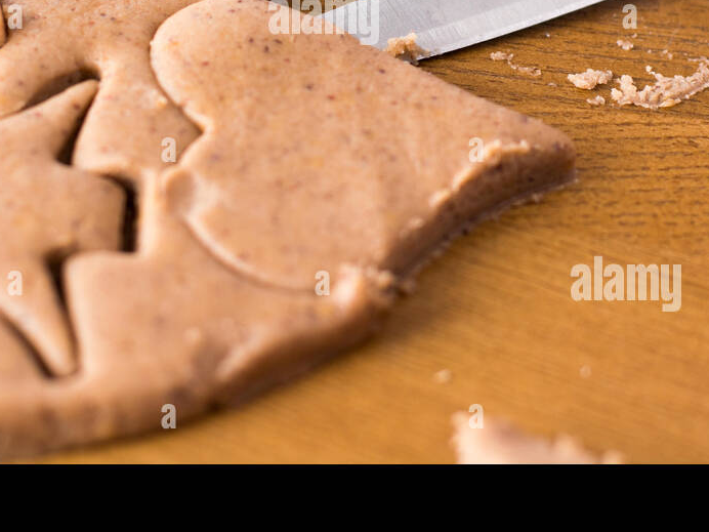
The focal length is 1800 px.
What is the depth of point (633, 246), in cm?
23.9
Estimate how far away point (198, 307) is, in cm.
21.9
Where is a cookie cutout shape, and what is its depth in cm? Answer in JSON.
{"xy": [349, 152], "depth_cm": 23.4}
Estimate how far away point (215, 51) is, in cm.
24.1
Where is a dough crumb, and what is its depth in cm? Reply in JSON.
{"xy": [518, 445], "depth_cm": 21.9}
